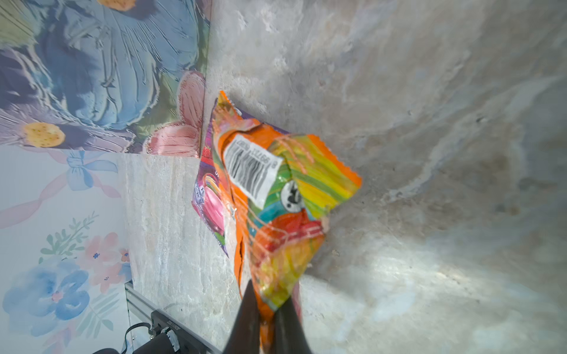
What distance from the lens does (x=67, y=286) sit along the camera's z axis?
0.489 meters

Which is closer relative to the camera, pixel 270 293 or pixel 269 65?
pixel 270 293

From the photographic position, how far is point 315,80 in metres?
0.165

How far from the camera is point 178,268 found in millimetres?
352

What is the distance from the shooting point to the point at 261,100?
20.4 centimetres

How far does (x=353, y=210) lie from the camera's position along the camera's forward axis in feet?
0.506

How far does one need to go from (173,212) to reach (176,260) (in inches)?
3.22

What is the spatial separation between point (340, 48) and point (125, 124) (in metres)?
0.196

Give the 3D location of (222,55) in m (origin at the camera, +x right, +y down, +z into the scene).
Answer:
(-0.054, -0.134, 0.233)

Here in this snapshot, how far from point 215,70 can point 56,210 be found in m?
0.554

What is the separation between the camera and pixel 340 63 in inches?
5.99

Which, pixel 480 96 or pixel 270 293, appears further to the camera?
pixel 480 96

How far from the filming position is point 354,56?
14.5cm

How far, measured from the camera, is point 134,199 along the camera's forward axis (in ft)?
1.532

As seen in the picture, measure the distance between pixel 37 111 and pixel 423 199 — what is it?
26.6 centimetres

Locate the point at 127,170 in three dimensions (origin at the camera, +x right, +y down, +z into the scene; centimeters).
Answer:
(-33.3, -1.5, 47.1)
